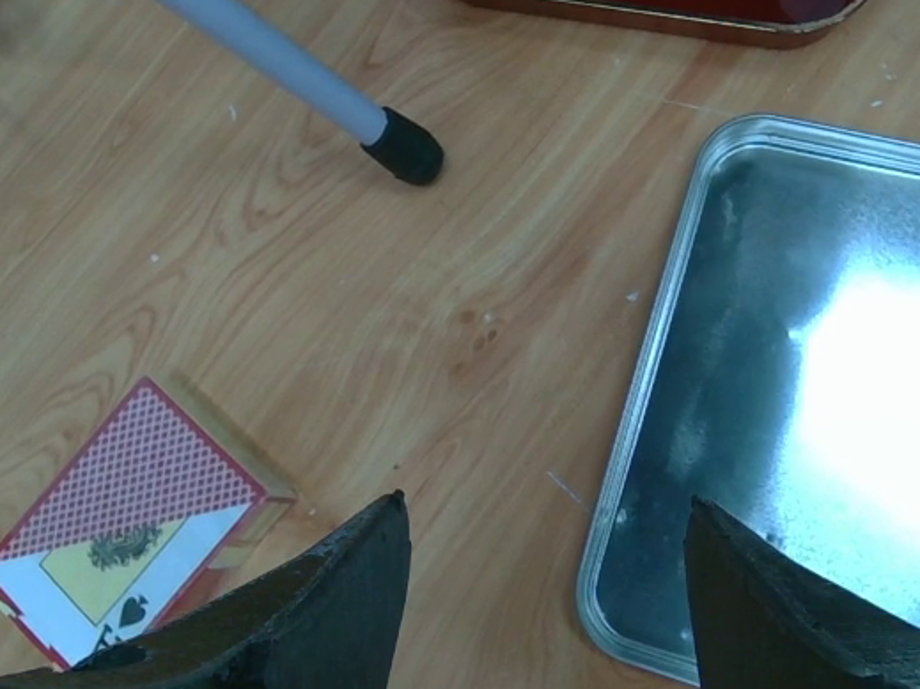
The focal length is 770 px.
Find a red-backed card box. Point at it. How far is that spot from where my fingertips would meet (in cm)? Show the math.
Where the fingertips would meet: at (545, 513), depth: about 14.9 cm
Red-backed card box: at (165, 500), depth: about 25.5 cm
Ahead = object depth - fingertip depth = 25.5 - 14.9 = 10.6 cm
Right of the fingertips: about -12.8 cm
Down from the fingertips: about 0.8 cm
Distance = sqrt(ahead^2 + right^2 + down^2) = sqrt(10.6^2 + (-12.8)^2 + 0.8^2) = 16.6 cm
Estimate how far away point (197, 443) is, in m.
0.257
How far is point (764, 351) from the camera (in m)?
0.253
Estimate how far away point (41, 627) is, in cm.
25.5
